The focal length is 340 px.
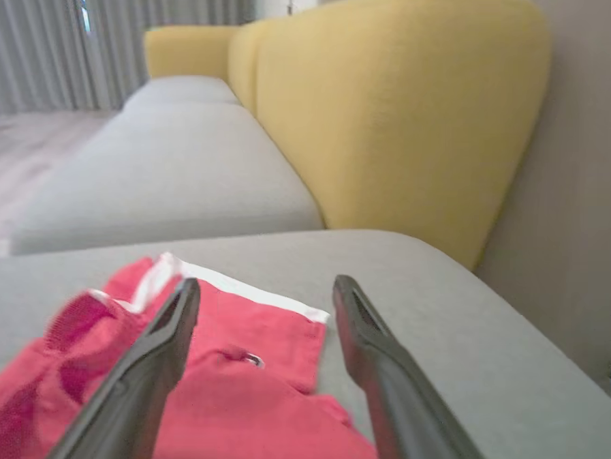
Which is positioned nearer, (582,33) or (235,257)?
(235,257)

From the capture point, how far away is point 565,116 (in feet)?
1.919

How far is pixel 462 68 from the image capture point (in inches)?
20.76

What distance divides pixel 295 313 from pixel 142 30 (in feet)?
11.657

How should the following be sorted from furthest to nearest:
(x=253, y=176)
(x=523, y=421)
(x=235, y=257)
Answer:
(x=253, y=176)
(x=235, y=257)
(x=523, y=421)

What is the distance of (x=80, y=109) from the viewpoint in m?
3.061

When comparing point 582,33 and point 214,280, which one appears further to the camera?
point 582,33

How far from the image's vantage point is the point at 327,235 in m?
0.464

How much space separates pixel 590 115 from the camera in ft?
1.810

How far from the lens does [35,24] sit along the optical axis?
2.700 metres

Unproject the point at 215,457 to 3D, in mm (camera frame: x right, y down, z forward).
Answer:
(-52, 135, 182)

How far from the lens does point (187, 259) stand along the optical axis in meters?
0.369

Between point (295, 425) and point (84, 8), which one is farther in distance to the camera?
point (84, 8)

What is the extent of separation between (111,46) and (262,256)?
349.6 centimetres

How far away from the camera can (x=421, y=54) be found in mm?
512

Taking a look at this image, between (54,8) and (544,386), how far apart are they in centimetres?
392.0

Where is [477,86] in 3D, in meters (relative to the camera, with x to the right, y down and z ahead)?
(0.250, -0.208, 0.545)

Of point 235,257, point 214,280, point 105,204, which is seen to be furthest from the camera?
point 105,204

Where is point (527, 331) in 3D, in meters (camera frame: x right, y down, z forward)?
(0.216, 0.101, 0.345)

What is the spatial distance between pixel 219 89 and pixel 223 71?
71.4 cm

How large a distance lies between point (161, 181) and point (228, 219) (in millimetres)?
168

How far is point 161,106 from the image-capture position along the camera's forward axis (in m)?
1.295

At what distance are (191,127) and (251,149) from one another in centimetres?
25.3
